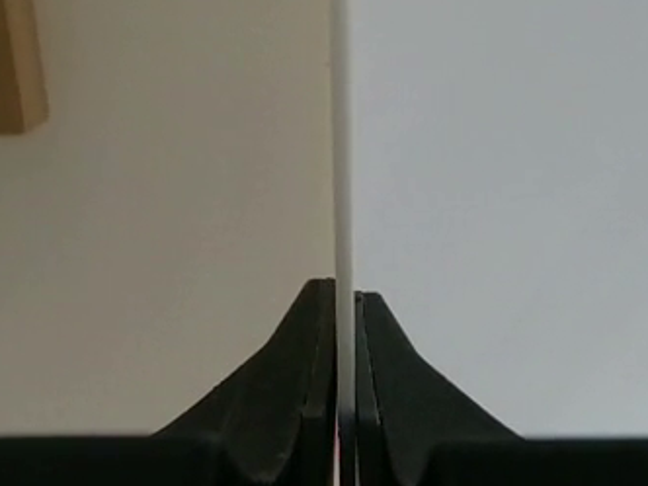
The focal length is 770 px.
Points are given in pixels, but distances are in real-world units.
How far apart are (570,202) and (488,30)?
6.40 inches

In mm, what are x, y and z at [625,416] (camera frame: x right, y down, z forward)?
(281, 162, 717)

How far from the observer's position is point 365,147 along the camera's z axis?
1.961ft

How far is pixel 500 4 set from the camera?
515 mm

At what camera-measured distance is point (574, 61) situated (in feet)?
1.780

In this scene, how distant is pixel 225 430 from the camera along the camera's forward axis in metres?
0.081

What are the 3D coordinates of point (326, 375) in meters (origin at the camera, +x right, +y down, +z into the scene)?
(0.000, 0.017, 0.099)

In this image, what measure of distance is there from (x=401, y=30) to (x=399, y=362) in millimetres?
461

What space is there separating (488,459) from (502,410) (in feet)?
2.429

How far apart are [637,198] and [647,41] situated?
12.9 cm

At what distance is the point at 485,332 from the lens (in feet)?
2.320

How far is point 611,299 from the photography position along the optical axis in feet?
2.140

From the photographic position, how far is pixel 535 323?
0.681 metres

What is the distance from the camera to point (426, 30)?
1.734ft

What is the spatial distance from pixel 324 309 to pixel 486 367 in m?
0.628

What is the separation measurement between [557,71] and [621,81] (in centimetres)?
4.6

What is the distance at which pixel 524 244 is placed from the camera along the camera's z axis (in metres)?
0.643

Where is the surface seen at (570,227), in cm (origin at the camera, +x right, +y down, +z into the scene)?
(20.1, -1.3, 62.0)
